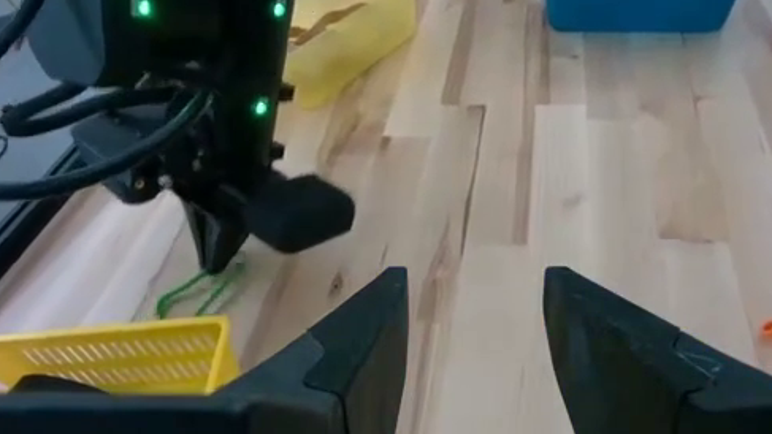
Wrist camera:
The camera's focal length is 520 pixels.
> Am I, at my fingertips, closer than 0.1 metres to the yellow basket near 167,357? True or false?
false
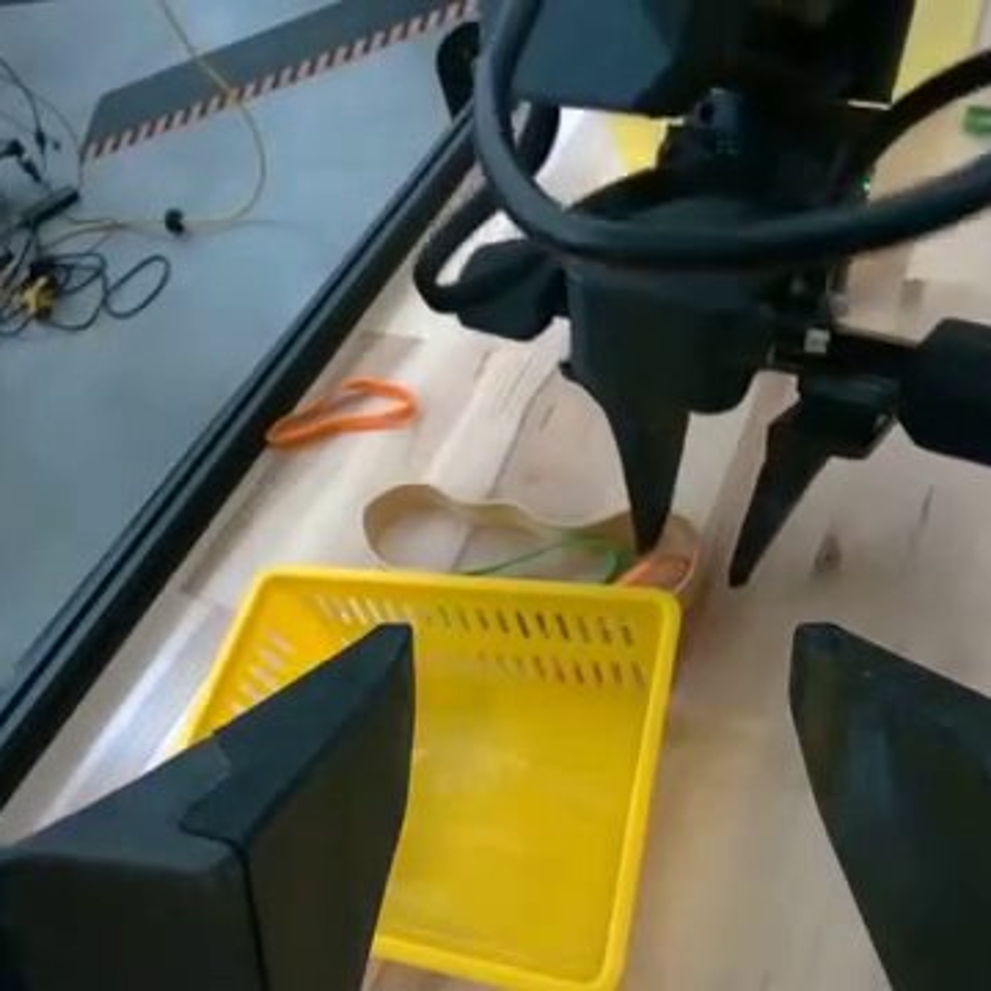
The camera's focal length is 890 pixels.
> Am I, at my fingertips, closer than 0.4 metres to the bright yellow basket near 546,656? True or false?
true
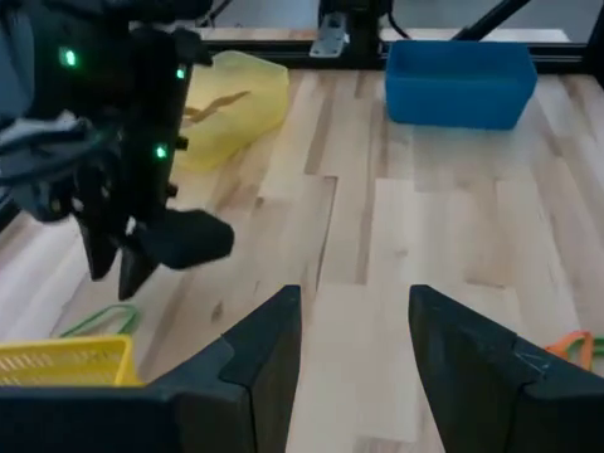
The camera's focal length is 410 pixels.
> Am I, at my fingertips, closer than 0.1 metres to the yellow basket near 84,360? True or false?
false
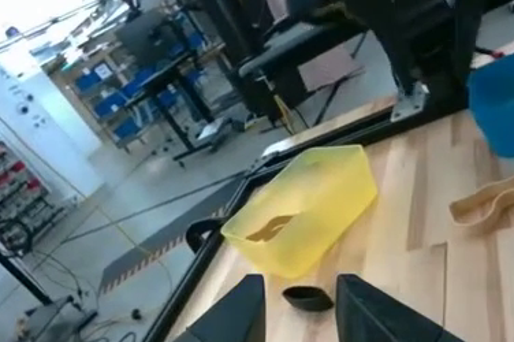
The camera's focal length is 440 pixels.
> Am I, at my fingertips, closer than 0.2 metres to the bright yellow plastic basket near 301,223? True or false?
false
